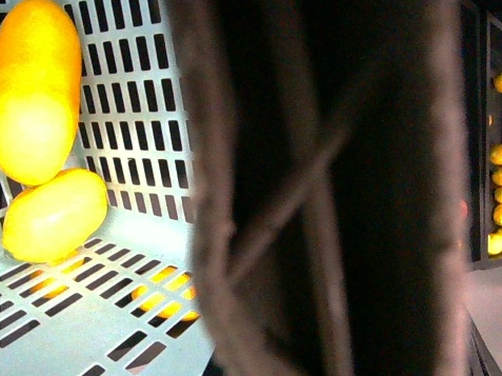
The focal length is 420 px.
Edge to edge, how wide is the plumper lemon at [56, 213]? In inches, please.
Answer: 2.1
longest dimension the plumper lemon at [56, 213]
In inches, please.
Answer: 3.2
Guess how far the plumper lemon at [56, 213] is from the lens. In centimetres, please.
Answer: 28.8
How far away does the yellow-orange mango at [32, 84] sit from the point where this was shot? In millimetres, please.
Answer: 251
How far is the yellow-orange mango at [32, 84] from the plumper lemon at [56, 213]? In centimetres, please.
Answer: 8.7
